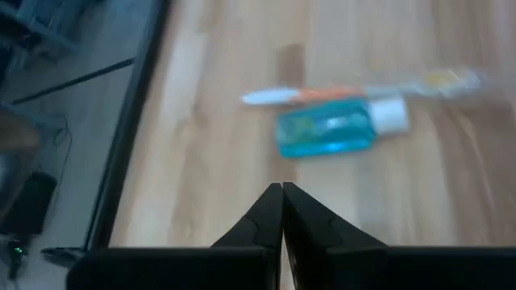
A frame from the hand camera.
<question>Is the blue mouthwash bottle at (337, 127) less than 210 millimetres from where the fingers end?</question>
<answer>Yes</answer>
